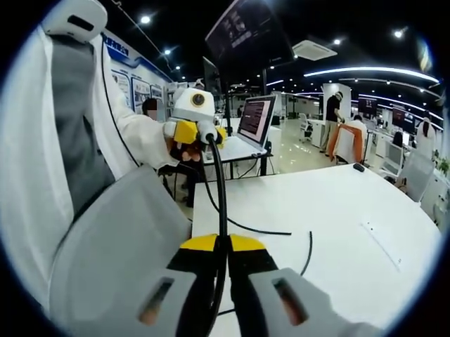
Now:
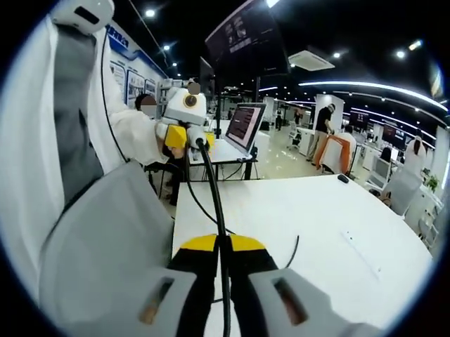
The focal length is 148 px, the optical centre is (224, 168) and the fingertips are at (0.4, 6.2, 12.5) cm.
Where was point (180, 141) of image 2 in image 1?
[190, 134]
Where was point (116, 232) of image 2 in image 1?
[131, 238]
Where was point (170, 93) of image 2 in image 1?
[176, 93]
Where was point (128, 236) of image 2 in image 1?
[144, 242]
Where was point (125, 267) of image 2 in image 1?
[141, 273]
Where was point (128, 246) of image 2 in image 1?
[144, 251]
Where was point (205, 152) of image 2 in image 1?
[215, 148]
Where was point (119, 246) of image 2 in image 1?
[135, 252]
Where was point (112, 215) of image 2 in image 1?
[126, 221]
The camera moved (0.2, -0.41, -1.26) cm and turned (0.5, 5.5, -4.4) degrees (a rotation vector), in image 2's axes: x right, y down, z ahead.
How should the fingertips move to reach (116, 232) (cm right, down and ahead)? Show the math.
In image 1: (131, 238)
Lens distortion: too large to triangulate
Depth ≈ 22.2 cm
Right of the camera ≈ -22.1 cm
Down from the camera ≈ 13.1 cm
Offset = (right, down, depth) − fingertips = (-22.1, 13.1, 22.2) − (0.4, 6.2, 12.5) = (-22.5, 6.9, 9.7) cm
Between the fingers? no
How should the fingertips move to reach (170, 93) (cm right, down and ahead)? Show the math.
In image 1: (176, 93)
Lens distortion: too large to triangulate
Depth ≈ 24.3 cm
Right of the camera ≈ -10.3 cm
Down from the camera ≈ -14.5 cm
Offset = (right, down, depth) − fingertips = (-10.3, -14.5, 24.3) − (0.4, 6.2, 12.5) = (-10.7, -20.7, 11.8) cm
Between the fingers? no
